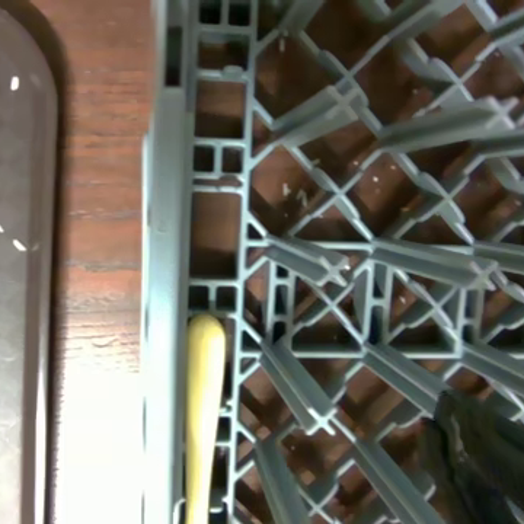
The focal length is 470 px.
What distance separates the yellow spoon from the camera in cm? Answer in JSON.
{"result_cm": 22.0}
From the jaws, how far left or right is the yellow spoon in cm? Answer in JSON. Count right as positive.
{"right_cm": 0.4}
